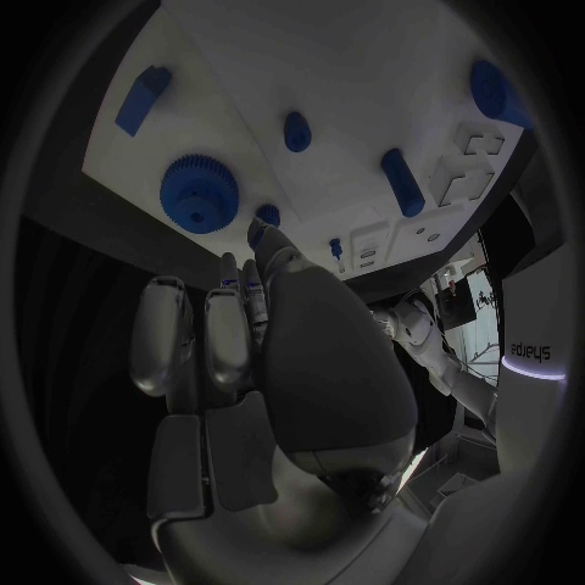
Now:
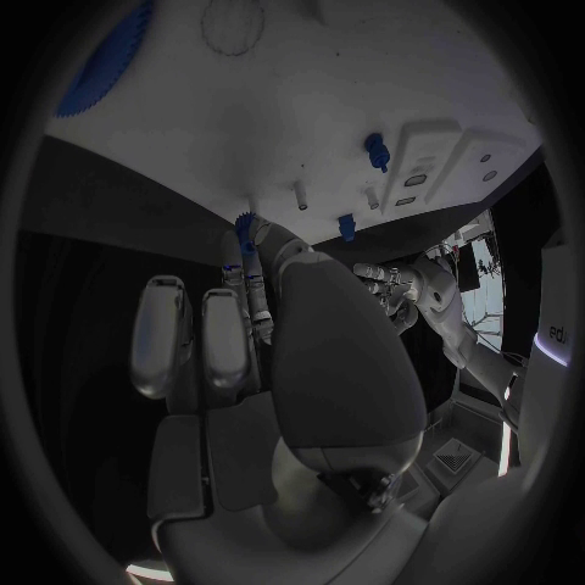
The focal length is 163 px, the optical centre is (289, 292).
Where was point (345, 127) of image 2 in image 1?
[316, 239]
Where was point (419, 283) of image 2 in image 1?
[394, 321]
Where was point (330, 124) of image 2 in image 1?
[308, 239]
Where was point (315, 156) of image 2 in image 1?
[302, 251]
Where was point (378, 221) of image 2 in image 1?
[351, 275]
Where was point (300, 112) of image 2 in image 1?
[293, 237]
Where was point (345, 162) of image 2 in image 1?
[320, 251]
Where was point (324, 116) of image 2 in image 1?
[305, 237]
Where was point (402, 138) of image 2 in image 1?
[351, 237]
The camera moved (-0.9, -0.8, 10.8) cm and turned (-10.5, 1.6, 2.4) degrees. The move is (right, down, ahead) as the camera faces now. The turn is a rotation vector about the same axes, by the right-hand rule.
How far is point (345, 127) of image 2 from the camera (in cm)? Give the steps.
In image 1: (316, 239)
Lens distortion: too large to triangulate
Depth by eye ≈ 7.8 cm
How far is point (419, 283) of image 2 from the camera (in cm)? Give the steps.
In image 1: (394, 321)
Lens distortion: too large to triangulate
Depth by eye ≈ 27.2 cm
